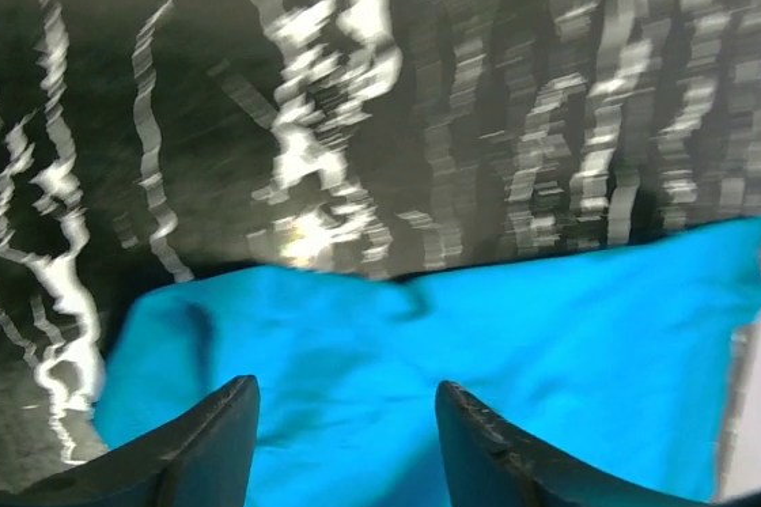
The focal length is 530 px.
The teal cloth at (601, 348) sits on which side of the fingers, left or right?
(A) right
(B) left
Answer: A
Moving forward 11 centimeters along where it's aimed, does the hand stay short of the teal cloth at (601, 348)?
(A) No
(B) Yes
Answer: B
